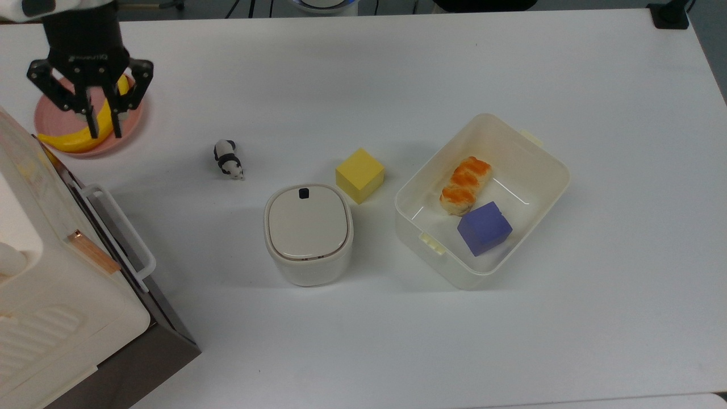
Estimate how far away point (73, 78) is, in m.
0.571
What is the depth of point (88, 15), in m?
0.518
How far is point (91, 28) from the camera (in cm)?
52.1
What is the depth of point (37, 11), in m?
0.468
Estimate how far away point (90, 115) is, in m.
0.620
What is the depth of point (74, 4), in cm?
49.0
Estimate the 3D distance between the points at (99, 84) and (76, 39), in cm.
7.6
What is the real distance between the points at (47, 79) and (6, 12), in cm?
13.0
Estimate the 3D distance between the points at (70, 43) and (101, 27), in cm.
3.5
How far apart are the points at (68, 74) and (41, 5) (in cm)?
11.7
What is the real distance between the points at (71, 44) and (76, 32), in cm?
1.6
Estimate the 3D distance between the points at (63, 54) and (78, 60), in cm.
3.2
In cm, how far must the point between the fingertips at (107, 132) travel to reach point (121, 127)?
2.3
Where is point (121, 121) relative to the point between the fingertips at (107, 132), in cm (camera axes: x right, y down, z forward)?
2.5, -1.1, -1.3
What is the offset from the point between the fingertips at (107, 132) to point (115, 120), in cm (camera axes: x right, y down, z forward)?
2.1, -1.1, -2.2
